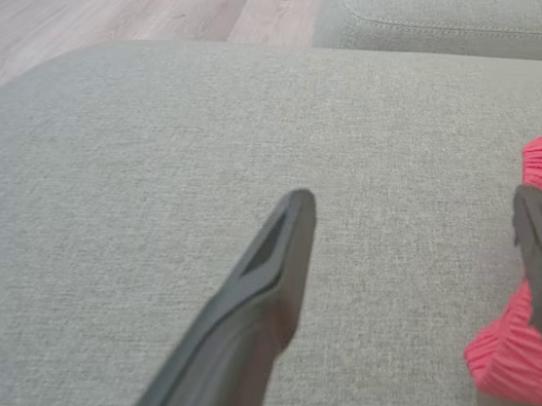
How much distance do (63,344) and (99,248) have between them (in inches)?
1.93

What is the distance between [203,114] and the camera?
333 mm

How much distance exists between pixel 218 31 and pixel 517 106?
1137mm

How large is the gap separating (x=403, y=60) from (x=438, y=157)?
153 millimetres

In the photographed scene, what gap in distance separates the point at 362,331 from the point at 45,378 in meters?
0.114

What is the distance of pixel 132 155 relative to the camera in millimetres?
307

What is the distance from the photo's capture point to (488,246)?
21.9 centimetres

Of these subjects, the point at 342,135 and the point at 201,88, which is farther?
the point at 201,88

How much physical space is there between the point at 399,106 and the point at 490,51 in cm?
28.2

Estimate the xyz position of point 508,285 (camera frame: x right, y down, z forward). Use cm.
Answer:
(10.1, 3.7, 20.2)

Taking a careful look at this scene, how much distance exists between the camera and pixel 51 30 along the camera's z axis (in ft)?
4.482

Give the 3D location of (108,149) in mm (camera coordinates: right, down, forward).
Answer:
(-88, -31, 315)

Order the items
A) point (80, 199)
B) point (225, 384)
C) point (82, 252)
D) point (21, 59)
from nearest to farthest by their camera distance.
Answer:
point (225, 384)
point (82, 252)
point (80, 199)
point (21, 59)

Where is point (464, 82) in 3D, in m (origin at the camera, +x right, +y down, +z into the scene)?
(0.140, -0.089, 0.346)

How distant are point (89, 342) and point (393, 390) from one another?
0.379ft

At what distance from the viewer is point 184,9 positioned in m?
1.450

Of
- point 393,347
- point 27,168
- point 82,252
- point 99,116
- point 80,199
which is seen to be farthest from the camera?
point 99,116

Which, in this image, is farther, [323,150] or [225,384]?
[323,150]

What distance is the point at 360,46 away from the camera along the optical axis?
55.7 cm

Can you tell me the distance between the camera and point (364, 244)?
0.230 meters

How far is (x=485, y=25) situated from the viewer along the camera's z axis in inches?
20.41

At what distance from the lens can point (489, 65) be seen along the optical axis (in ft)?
1.235

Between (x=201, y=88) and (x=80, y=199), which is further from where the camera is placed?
(x=201, y=88)
